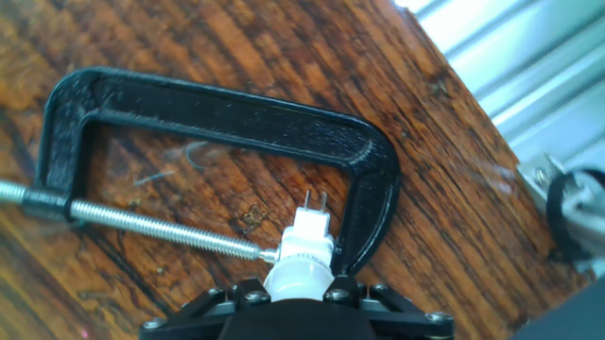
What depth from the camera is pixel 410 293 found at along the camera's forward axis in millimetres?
365

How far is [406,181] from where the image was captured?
13.94 inches

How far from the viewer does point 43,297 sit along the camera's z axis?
1.247 feet

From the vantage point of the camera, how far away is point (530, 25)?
339 mm

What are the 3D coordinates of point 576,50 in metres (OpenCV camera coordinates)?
(0.215, -0.092, 0.340)

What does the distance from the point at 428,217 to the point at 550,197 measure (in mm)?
90

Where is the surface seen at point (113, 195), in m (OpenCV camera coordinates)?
(-0.164, 0.026, 0.367)

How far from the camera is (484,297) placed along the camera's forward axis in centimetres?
36.3

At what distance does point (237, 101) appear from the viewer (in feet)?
1.125

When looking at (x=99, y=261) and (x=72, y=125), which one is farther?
(x=99, y=261)

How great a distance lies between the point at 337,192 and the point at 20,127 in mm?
275

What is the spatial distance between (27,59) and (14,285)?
198 mm

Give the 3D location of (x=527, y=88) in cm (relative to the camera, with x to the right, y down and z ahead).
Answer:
(17.8, -6.2, 34.4)

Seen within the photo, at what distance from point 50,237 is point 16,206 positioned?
40 mm

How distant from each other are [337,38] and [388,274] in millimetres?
202

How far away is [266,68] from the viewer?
1.152ft

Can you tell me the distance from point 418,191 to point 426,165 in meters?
0.022

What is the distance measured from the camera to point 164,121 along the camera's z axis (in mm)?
347

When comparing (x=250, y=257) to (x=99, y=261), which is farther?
(x=99, y=261)

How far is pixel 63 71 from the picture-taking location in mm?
359
